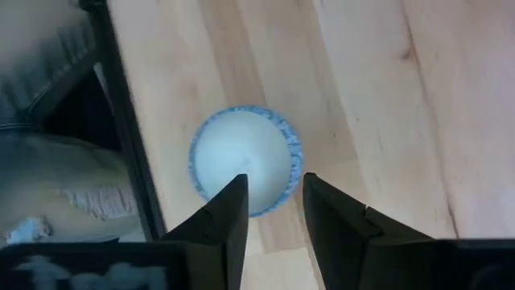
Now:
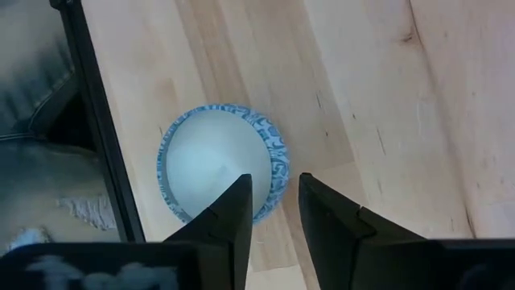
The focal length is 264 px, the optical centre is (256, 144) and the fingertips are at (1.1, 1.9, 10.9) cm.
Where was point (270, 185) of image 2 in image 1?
[289, 176]
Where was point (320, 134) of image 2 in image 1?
[329, 135]
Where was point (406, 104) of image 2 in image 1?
[403, 111]
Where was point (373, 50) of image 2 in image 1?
[377, 64]
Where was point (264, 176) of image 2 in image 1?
[283, 168]
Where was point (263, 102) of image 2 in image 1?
[279, 104]
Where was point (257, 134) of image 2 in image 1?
[279, 133]
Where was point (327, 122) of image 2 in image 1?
[335, 124]
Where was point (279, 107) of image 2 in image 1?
[294, 109]
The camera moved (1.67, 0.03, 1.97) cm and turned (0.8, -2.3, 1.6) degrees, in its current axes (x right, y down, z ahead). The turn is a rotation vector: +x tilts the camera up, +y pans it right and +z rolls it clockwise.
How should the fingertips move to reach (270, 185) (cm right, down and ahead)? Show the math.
Match in image 1: (289, 176)
Lens distortion: small
Corrected for the turn = (289, 176) rotated by (-0.8, 2.3, -1.6) degrees = (301, 179)
Disparity in x = 301 - 270 = 31 px
Pixels from centre = 301 - 256 = 45 px
Depth = (focal length * move right - pixels from centre * move ahead) / disparity = (264 * 1.67 - 45 * 1.97) / 31 = (440.88 - 88.65) / 31 = 352.23 / 31 = 11.4 cm
Right of the camera = (x - centre x) * depth / focal length = (270 - 256) * 11.4 / 264 = 0.6 cm
Down from the camera = (y - centre y) * depth / focal length = (185 - 144) * 11.4 / 264 = 1.8 cm
From the fingertips = (right, down, depth) - fingertips = (0.6, 1.8, 11.4) - (1.1, 1.9, 10.9) = (-0.5, -0.1, 0.5) cm
Is that point where the fingertips would close? yes
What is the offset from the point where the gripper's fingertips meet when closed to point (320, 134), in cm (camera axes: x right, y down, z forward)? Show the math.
Match in image 1: (329, 135)
Lens distortion: small
Corrected for the turn = (329, 135) rotated by (-0.8, 2.3, -1.6) degrees = (340, 136)
Disparity in x = 340 - 320 = 20 px
Pixels from centre = 340 - 256 = 84 px
Depth = (focal length * move right - pixels from centre * move ahead) / disparity = (264 * 1.67 - 84 * 1.97) / 20 = (440.88 - 165.48) / 20 = 275.4 / 20 = 13.8 cm
Right of the camera = (x - centre x) * depth / focal length = (320 - 256) * 13.8 / 264 = 3.3 cm
Down from the camera = (y - centre y) * depth / focal length = (134 - 144) * 13.8 / 264 = -0.5 cm
From the fingertips = (right, down, depth) - fingertips = (3.3, -0.5, 13.8) - (1.1, 1.9, 10.9) = (2.2, -2.4, 2.9) cm
Is that point where the fingertips would close? no
